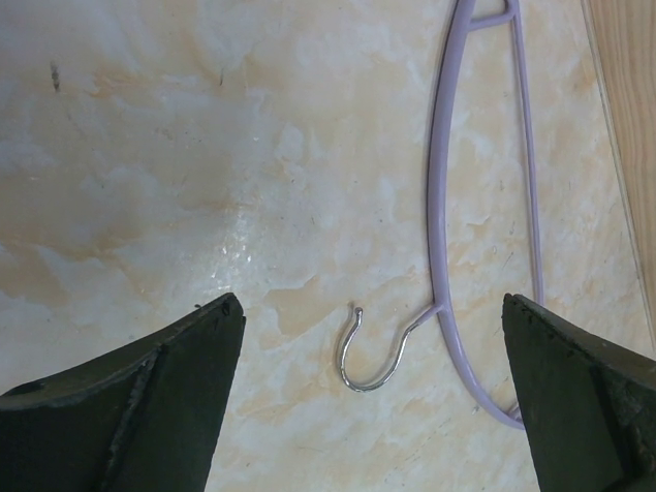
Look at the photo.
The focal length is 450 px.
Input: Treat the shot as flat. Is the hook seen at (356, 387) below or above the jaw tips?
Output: Below.
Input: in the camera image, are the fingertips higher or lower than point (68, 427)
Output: Higher.
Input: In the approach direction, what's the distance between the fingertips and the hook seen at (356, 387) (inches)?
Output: Roughly 1.0 inches.
